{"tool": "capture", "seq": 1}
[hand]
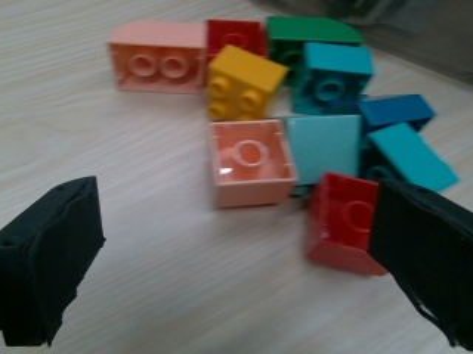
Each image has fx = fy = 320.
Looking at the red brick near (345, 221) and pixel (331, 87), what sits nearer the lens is the red brick near (345, 221).
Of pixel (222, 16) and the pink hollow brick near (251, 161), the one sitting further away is pixel (222, 16).
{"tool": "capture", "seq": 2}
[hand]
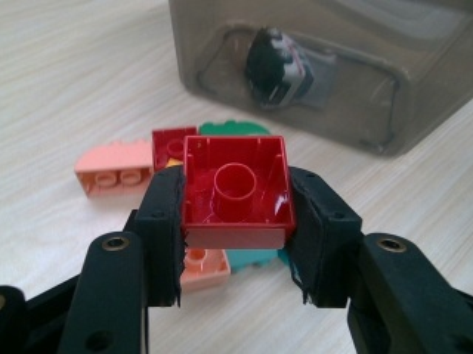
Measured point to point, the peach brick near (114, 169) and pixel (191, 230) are 12.0 cm apart.
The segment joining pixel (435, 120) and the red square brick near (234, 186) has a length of 17.1 cm.
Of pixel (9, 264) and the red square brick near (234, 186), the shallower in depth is the red square brick near (234, 186).
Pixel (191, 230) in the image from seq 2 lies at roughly 9.0 cm from the camera.
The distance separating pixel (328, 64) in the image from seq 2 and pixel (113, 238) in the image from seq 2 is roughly 18.5 cm.
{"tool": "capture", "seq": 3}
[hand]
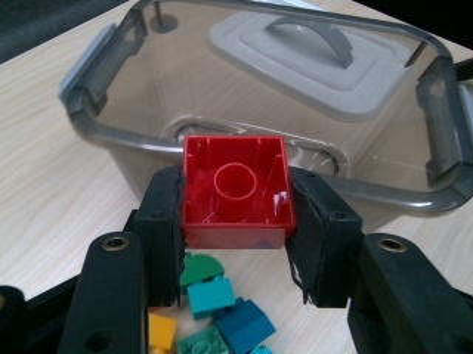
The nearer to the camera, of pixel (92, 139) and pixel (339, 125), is pixel (92, 139).
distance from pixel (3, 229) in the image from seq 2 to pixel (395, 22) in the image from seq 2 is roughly 25.5 cm
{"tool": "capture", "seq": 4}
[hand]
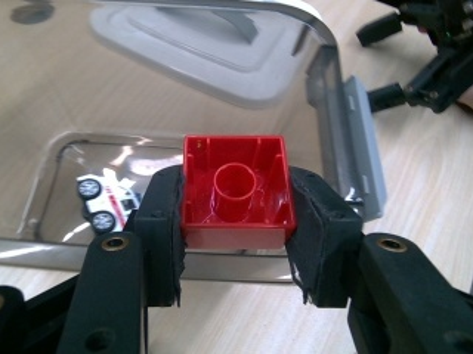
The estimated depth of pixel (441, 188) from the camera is 30.3 cm.
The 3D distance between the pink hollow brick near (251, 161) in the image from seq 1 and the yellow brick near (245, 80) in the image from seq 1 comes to 3.7 cm.
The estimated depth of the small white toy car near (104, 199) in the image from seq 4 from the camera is 21.9 cm.
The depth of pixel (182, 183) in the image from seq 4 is 9.6 cm.
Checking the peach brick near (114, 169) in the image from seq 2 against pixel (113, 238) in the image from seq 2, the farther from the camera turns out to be the peach brick near (114, 169) in the image from seq 2.
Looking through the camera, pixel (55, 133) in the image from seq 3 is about 33.4 cm away.
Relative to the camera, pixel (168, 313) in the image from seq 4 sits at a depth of 23.2 cm.
